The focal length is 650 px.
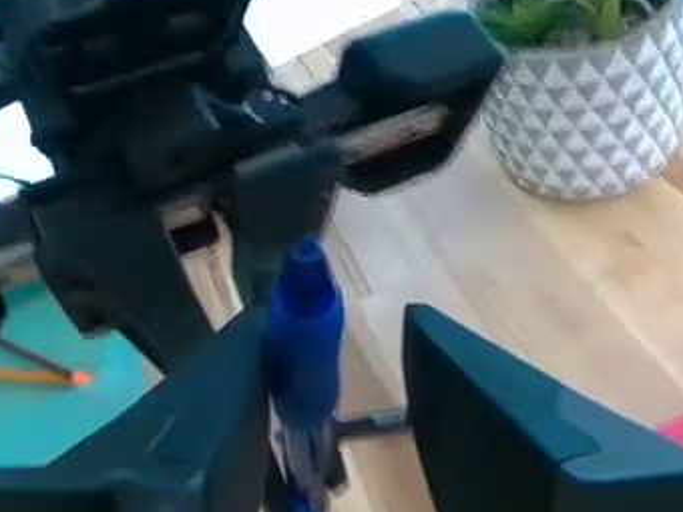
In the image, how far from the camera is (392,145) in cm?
19.4

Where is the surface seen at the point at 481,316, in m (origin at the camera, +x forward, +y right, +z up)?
(0.440, 0.090, -0.039)

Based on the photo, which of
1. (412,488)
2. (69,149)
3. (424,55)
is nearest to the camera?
(69,149)

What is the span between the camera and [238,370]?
0.262ft

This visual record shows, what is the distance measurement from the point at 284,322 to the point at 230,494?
31 millimetres

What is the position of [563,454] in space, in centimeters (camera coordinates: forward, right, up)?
(6.4, 2.1, -1.9)

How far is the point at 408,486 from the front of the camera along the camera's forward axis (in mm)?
380

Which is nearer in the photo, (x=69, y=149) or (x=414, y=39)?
(x=69, y=149)

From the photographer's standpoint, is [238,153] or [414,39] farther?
[414,39]

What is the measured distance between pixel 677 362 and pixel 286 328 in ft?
1.159

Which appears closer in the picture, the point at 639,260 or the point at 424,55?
the point at 424,55

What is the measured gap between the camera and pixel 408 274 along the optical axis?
480mm

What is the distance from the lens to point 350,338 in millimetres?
458

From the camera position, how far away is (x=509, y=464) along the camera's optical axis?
7.2 cm

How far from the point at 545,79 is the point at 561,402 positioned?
360 mm

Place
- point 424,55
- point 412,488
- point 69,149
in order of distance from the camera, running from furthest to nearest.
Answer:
point 412,488, point 424,55, point 69,149

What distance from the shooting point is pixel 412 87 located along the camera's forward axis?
176 millimetres

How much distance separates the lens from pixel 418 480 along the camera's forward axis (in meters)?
0.381

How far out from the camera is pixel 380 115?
0.183m

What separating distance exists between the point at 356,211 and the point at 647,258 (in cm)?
21.4

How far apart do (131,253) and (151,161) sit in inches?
0.86

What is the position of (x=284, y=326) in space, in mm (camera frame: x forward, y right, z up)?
(94, -8, -10)

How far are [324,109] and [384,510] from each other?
0.272 m
